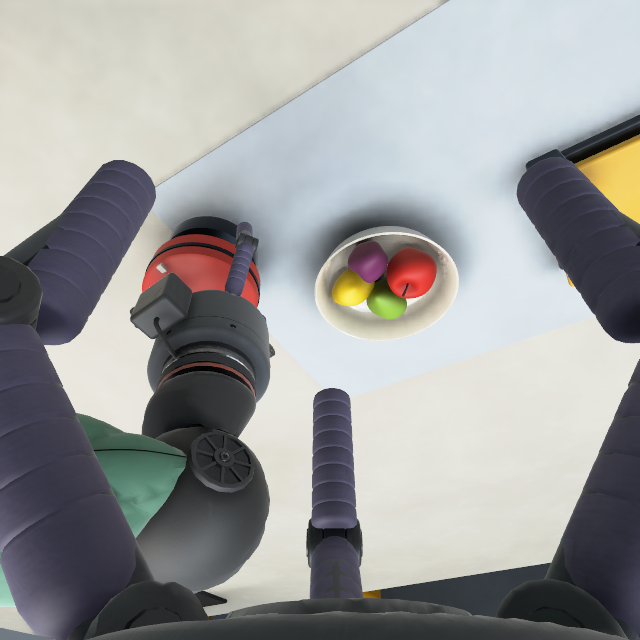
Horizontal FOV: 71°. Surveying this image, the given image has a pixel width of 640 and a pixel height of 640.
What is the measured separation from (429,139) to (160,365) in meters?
0.297

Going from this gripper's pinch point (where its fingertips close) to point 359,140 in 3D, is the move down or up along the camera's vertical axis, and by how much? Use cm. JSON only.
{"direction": "up", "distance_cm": 14.8}

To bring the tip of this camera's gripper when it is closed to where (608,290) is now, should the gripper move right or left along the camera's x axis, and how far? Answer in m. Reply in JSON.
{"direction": "right", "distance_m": 0.044}

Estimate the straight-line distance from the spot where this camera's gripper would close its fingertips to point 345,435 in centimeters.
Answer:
5.7

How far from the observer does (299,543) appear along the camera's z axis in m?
1.108

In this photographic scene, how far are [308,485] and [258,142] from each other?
0.686 meters

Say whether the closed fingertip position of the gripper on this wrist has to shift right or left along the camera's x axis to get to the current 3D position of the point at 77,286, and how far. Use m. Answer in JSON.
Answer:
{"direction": "left", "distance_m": 0.045}

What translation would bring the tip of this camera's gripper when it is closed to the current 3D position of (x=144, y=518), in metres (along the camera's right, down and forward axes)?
(-0.076, 0.094, 0.055)

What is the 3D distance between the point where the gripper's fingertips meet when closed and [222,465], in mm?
120

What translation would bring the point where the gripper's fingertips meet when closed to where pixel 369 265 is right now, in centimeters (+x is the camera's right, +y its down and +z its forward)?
(4.5, -4.1, 31.5)

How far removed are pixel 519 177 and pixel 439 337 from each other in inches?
8.82

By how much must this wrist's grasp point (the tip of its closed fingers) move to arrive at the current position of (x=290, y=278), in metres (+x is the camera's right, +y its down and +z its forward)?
(-0.038, -0.035, 0.384)

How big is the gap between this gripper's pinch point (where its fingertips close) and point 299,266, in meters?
0.375

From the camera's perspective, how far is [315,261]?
49.6 cm

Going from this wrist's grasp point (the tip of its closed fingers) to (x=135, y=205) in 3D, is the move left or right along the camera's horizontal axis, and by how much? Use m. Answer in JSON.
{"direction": "left", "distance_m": 0.044}

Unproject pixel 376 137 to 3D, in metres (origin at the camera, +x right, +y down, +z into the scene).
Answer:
(0.050, -0.162, 0.399)

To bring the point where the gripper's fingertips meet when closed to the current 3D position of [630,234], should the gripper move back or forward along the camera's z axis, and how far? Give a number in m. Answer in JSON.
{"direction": "back", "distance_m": 0.050}

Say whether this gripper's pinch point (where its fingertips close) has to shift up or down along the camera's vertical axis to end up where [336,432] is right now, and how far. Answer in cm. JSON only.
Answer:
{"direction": "down", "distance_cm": 5.1}

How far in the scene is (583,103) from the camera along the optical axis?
37.8cm

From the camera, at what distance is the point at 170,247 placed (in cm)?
40.8
